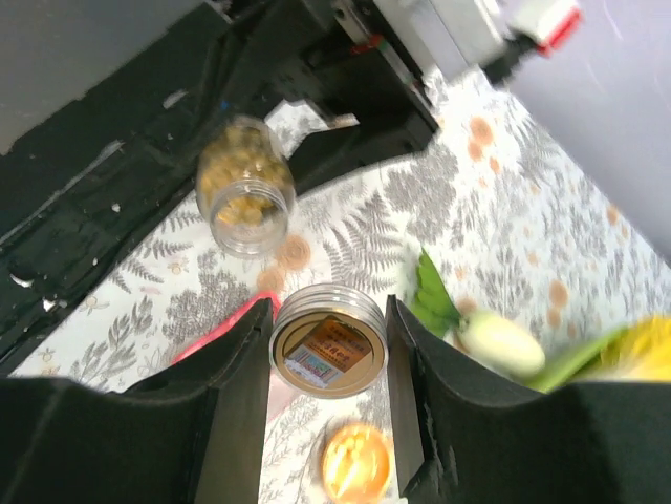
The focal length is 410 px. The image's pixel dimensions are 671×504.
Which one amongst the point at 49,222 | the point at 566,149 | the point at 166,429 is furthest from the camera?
the point at 566,149

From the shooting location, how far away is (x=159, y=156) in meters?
0.40

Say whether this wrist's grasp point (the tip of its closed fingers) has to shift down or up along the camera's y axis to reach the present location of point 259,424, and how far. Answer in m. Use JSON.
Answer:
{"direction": "down", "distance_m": 0.028}

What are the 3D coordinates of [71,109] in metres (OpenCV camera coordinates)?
(-0.241, -0.134, 0.372)

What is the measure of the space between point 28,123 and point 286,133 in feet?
0.78

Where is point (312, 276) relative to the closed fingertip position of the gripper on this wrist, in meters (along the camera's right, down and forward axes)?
(-0.023, 0.002, 0.286)

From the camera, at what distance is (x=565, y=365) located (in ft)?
1.54

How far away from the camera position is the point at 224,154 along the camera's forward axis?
20.5 cm

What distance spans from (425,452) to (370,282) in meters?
0.38

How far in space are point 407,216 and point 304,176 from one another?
0.938 ft

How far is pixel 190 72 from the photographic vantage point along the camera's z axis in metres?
0.43

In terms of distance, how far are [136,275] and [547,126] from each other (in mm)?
696

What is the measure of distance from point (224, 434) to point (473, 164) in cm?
57.2

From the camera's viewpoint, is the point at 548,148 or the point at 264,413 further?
the point at 548,148

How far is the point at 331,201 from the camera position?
46.7 cm

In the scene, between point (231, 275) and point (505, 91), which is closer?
point (231, 275)

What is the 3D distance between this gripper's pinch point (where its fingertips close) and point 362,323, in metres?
0.02

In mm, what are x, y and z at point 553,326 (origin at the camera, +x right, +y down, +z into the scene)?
(305, 97, 575)

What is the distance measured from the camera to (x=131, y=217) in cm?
37.5

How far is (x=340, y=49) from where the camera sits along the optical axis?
206mm

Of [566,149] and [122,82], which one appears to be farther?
[566,149]

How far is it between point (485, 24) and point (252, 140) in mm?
125

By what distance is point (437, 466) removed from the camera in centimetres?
8.0

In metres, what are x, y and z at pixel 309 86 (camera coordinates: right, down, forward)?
(-0.015, -0.098, 0.237)

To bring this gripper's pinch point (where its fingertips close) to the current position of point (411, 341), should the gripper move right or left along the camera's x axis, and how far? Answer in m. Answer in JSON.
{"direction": "right", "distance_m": 0.021}

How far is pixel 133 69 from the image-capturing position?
40.5 cm

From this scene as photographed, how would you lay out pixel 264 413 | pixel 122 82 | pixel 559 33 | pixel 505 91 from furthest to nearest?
pixel 505 91
pixel 122 82
pixel 559 33
pixel 264 413
